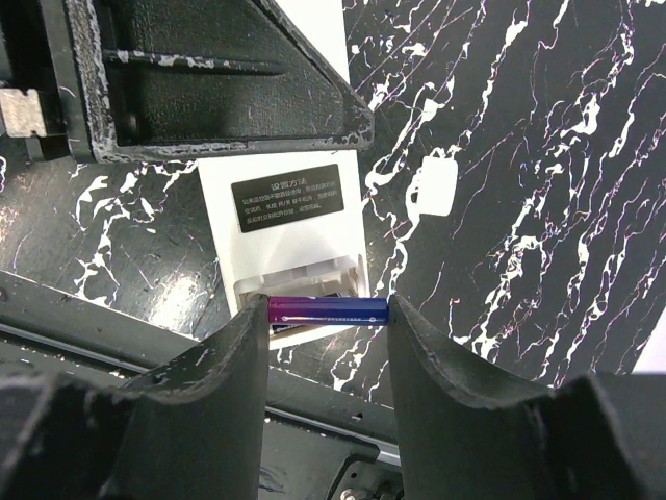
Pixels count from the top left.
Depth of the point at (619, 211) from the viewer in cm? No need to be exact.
Close to 45 cm.
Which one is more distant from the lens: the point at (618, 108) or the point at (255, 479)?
The farther one is the point at (618, 108).
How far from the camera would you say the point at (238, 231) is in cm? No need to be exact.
Around 14 cm.
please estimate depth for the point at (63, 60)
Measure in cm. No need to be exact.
I'd say 9 cm.
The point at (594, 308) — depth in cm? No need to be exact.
Estimated at 47 cm.
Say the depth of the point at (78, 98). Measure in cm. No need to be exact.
That's 9 cm.
